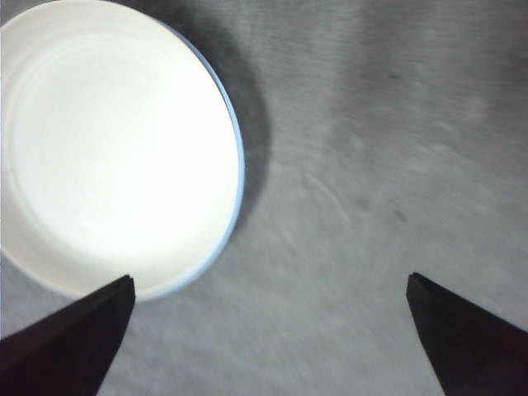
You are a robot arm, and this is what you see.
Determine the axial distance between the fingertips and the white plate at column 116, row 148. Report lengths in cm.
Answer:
15.5 cm.
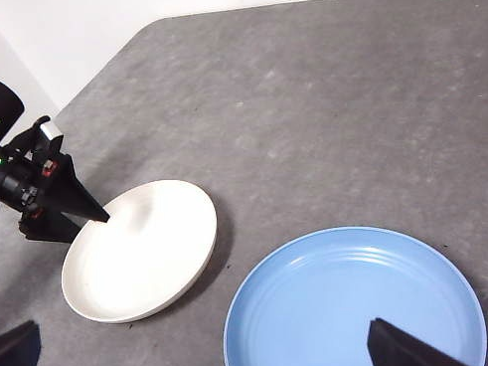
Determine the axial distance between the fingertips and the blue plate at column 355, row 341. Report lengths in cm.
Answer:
20.4 cm.
